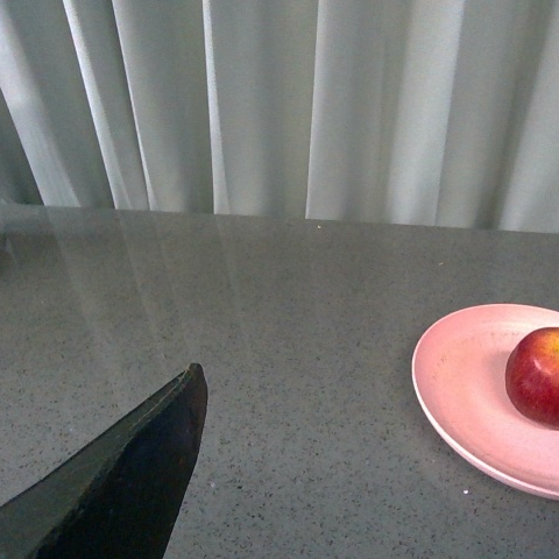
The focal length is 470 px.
[request] Determine how far the end effector tips are from the apple @ column 547, row 363.
[reply] 30.1 cm.
[request] In which lateral direction, left or right, does the plate @ column 459, row 360 sit relative to the gripper?
[reply] Right.
[request] how far do I still have to push forward to be even with the plate @ column 459, row 360
[reply] 27.8 cm.
